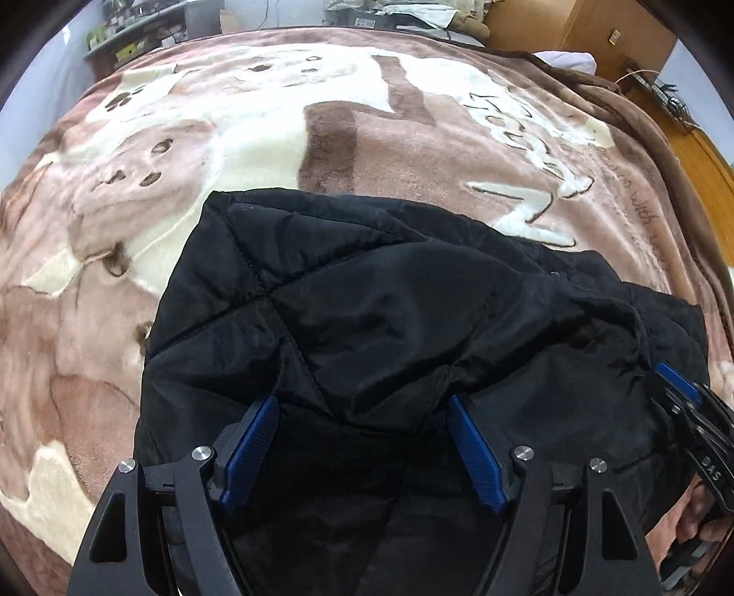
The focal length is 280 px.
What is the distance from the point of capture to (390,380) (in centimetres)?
10.4

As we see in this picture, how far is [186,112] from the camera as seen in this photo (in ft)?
0.945

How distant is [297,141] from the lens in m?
0.262

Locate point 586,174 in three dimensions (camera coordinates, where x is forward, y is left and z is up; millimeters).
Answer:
(352, -415, 273)

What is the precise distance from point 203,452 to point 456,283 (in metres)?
0.110

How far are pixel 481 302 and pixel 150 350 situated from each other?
15.4cm

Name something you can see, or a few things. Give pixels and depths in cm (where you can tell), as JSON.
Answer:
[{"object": "black quilted jacket", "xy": [389, 311], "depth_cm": 10.7}, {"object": "wooden floor", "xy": [689, 138]}]

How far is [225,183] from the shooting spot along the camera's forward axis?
239 mm

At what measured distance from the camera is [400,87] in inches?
14.16

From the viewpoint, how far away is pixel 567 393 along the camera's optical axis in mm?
109

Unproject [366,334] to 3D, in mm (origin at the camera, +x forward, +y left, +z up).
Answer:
(109, -1, -5)

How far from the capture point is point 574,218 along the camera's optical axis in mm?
297

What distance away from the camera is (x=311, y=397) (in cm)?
10.7

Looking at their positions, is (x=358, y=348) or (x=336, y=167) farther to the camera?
(x=336, y=167)

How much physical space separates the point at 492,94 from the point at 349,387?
0.655 m

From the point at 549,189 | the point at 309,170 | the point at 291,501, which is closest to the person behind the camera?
the point at 291,501

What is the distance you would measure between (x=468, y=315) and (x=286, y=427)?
0.290 feet

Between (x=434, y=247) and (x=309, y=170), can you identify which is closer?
(x=434, y=247)
